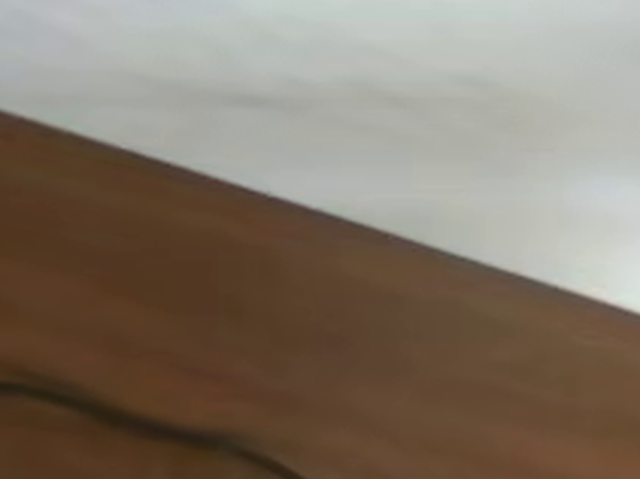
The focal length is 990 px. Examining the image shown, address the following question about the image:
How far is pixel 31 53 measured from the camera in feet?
1.590

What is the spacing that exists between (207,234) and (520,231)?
0.167 meters

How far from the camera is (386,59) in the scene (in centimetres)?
42.9

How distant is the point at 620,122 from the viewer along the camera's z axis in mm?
430

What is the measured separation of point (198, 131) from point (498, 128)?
15.5cm

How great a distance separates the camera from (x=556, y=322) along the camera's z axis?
55.9 cm

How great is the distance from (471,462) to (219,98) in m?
0.227

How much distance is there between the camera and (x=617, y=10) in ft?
1.226

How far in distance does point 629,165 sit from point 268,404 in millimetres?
211

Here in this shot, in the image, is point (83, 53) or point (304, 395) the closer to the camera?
point (83, 53)

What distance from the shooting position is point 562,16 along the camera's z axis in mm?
382

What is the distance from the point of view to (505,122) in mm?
448

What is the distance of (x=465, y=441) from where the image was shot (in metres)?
0.516

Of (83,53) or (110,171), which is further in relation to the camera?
(110,171)

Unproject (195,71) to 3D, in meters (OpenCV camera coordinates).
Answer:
(-0.058, -0.078, 0.467)

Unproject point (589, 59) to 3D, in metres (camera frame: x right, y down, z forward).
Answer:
(0.108, -0.072, 0.400)

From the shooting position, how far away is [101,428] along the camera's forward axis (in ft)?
1.560

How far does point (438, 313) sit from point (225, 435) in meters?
0.138

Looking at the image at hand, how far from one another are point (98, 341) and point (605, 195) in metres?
0.260

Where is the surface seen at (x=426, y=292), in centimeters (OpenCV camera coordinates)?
(5.9, 3.0, 54.9)
